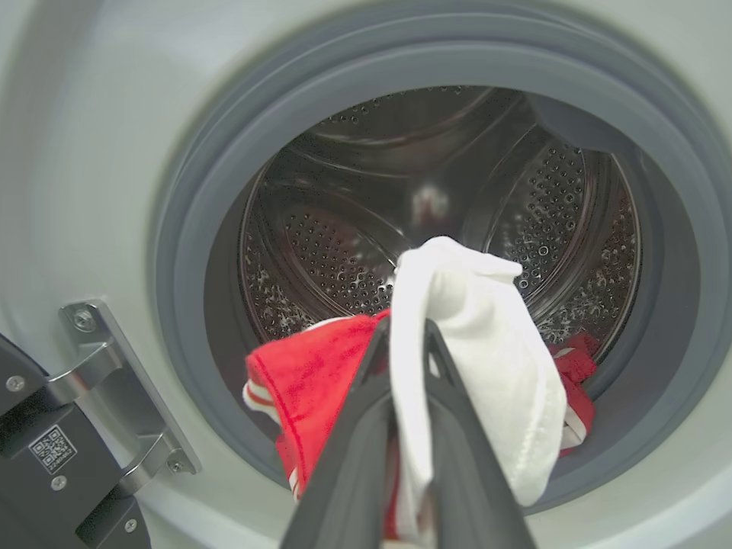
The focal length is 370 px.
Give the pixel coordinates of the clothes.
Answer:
(483, 357)

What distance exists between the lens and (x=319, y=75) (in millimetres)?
163

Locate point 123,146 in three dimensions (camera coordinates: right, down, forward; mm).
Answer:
(-103, -55, 173)

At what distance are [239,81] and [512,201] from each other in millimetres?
405

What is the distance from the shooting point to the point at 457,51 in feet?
0.498

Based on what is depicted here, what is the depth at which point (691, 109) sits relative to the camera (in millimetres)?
139

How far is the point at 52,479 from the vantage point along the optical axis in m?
0.190

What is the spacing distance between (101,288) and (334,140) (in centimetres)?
33.7

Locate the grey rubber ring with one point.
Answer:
(695,306)

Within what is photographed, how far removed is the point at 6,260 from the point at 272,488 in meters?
0.208

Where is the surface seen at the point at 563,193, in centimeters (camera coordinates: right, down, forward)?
(26.3, -10.8, 47.3)

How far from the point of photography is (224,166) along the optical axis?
0.182 metres

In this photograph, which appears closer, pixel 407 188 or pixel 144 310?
pixel 144 310

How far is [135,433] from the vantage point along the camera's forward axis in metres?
0.252

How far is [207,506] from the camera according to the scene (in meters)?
0.276

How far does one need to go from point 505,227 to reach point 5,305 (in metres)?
0.484

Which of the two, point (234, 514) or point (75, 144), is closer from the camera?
point (75, 144)

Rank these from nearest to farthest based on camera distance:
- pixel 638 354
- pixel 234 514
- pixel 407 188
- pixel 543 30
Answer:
pixel 543 30 → pixel 638 354 → pixel 234 514 → pixel 407 188

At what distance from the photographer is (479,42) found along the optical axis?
0.152m
